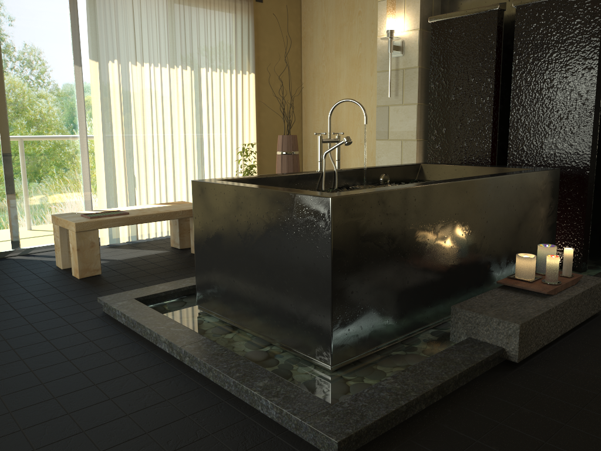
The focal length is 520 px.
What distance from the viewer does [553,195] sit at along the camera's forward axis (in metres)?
3.39

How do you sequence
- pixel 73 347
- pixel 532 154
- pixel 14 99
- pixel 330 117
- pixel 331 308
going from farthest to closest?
pixel 14 99
pixel 532 154
pixel 330 117
pixel 73 347
pixel 331 308

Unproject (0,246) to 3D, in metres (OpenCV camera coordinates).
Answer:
(-2.47, 0.24, 4.29)

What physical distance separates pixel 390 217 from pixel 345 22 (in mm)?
3741

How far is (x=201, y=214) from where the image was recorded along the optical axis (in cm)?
277

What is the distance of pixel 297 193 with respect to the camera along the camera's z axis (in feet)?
7.13

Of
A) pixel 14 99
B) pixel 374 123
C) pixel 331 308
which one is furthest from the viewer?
pixel 374 123

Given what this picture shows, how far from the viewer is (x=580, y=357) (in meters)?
2.31

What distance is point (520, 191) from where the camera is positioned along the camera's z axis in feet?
10.1

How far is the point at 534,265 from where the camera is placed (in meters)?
2.67

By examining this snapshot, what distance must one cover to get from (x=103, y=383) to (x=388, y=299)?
125 cm

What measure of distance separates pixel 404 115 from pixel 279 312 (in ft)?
9.22

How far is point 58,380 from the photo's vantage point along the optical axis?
7.03 ft

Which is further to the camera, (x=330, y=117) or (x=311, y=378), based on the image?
(x=330, y=117)

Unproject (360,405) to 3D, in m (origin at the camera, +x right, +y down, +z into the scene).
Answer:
(0.20, 0.64, 1.77)

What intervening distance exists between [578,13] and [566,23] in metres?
0.09

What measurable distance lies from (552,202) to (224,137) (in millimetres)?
3218

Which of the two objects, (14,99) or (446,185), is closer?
(446,185)

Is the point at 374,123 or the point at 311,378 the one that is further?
the point at 374,123

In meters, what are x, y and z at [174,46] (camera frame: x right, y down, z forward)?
(-1.19, -1.61, 4.89)

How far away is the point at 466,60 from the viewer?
4.13 m

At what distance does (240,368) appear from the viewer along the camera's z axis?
2.06m

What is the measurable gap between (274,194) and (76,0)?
3321 millimetres
